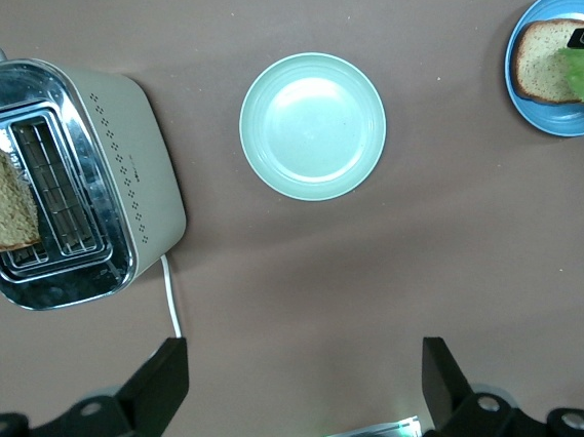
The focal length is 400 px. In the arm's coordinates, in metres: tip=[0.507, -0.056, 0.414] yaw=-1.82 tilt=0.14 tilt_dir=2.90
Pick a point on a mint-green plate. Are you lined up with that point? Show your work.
Mint-green plate: pixel (313, 116)
Where the gripper would land: (323, 171)
Gap right in the image ≈ -0.012 m
Gap up in the image ≈ 0.079 m
Image right, in the arm's axes = (cos(yaw), sin(yaw)) = (cos(-1.82), sin(-1.82)) = (-0.247, -0.969)
Image up, in the arm's axes = (-sin(yaw), cos(yaw)) = (0.969, -0.247)
Move = gap right × image right + gap up × image up = -0.012 × (-0.247, -0.969) + 0.079 × (0.969, -0.247) = (0.080, -0.008) m
New position = tip + move = (0.507, -0.056) + (0.080, -0.008) = (0.587, -0.064) m
Distance to move = √(0.080² + (-0.008)²) = 0.080 m
Lined up (within 0.02 m)? 0.080 ≥ 0.02, so no
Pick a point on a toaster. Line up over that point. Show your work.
Toaster: pixel (80, 134)
Where the gripper would land: (323, 171)
Gap right in the image ≈ -0.229 m
Gap up in the image ≈ 0.073 m
Image right, in the arm's axes = (cos(yaw), sin(yaw)) = (cos(-1.82), sin(-1.82)) = (-0.247, -0.969)
Image up, in the arm's axes = (-sin(yaw), cos(yaw)) = (0.969, -0.247)
Move = gap right × image right + gap up × image up = -0.229 × (-0.247, -0.969) + 0.073 × (0.969, -0.247) = (0.127, 0.204) m
New position = tip + move = (0.507, -0.056) + (0.127, 0.204) = (0.634, 0.148) m
Distance to move = √(0.127² + 0.204²) = 0.240 m
Lined up before the move (within 0.02 m)? 0.240 ≥ 0.02, so no
